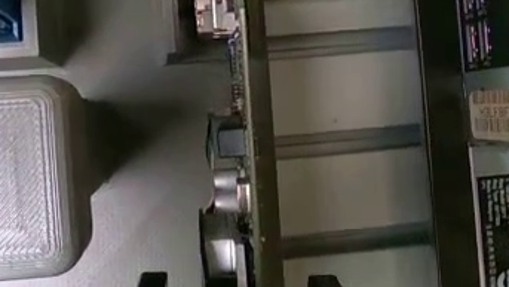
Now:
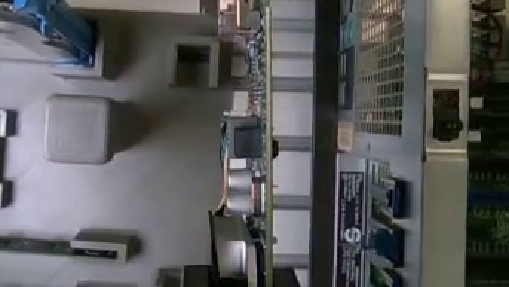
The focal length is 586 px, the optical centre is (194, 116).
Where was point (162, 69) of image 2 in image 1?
[151, 30]
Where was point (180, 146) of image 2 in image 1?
[197, 167]
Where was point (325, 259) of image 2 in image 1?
out of view
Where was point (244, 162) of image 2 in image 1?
moved
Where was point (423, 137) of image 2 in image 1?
out of view
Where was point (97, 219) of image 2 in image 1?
out of view
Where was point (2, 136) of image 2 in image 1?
out of view
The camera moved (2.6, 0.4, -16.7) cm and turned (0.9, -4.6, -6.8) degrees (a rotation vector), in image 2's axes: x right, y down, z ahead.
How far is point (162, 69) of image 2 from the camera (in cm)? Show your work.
Same point in image 1: (151, 30)
Lens distortion: small
Corrected for the turn = (151, 30) rotated by (-0.9, 4.6, 6.8) degrees = (208, 38)
Parallax in x = 208 - 162 = 46 px
Pixels from centre = 208 - 194 = 14 px
Depth = (focal length × move right - pixels from centre × move ahead) / parallax = (586 × 2.6 - 14 × (-16.7)) / 46 = (1523.6 - (-233.8)) / 46 = 1757.4 / 46 = 38.2 cm
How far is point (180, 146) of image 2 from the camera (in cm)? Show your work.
Same point in image 1: (197, 167)
Lens distortion: small
Corrected for the turn = (197, 167) rotated by (-0.9, 4.6, 6.8) degrees = (237, 179)
Parallax in x = 237 - 180 = 57 px
Pixels from centre = 237 - 194 = 43 px
Depth = (focal length × move right - pixels from centre × move ahead) / parallax = (586 × 2.6 - 43 × (-16.7)) / 57 = (1523.6 - (-718.1)) / 57 = 2241.7 / 57 = 39.3 cm
